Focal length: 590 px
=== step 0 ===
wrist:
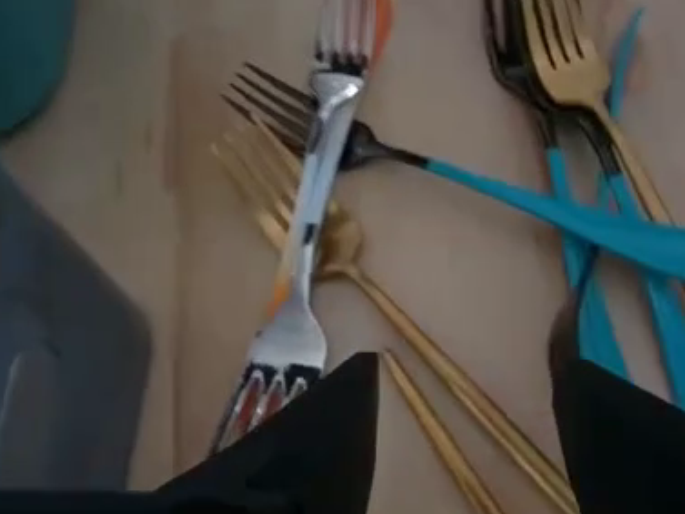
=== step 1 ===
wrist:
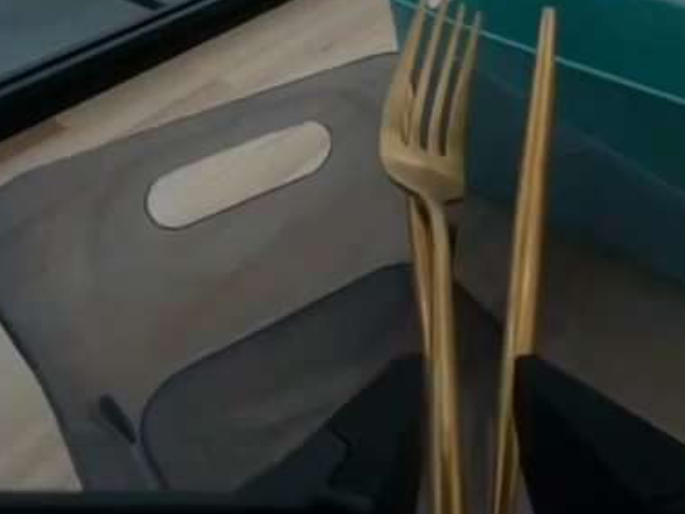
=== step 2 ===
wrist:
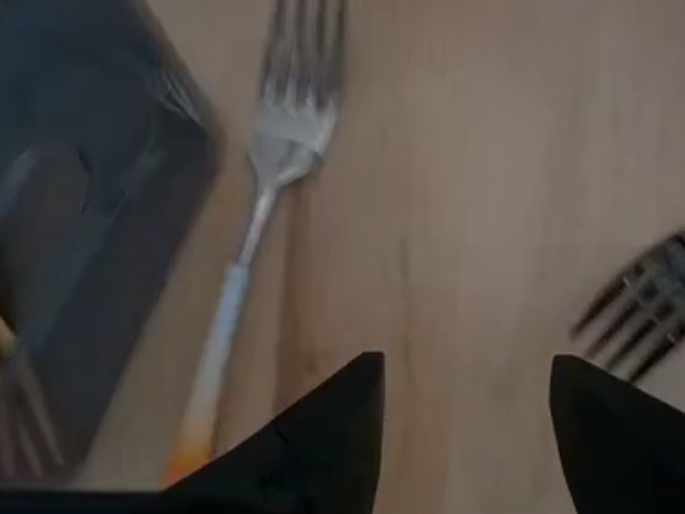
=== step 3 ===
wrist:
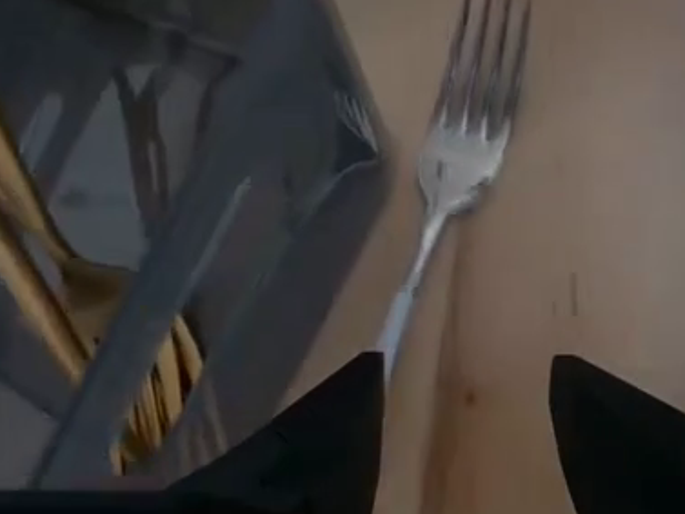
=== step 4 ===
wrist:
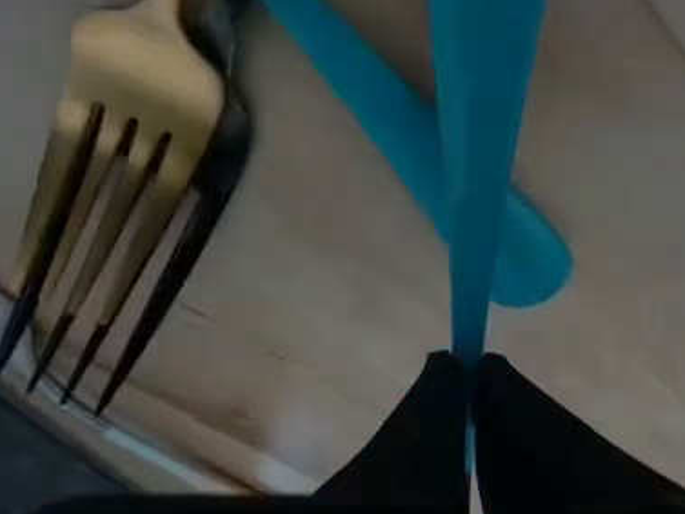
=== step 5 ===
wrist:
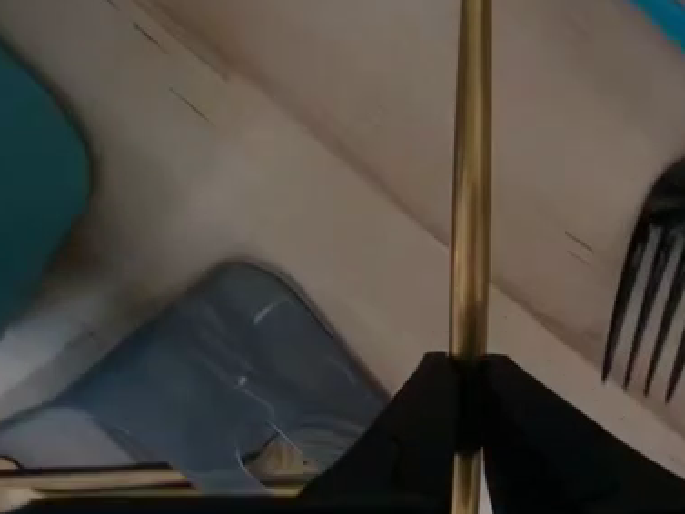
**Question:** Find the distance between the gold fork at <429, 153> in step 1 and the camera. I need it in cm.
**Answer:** Around 15.3 centimeters.

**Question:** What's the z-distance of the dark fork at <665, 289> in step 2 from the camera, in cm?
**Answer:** The depth is 13.6 centimeters.

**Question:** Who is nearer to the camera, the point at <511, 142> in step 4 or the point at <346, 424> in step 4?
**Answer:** The nearer one is the point at <511, 142> in step 4.

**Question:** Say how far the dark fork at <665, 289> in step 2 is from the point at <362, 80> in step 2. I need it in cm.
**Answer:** 9.6 centimeters

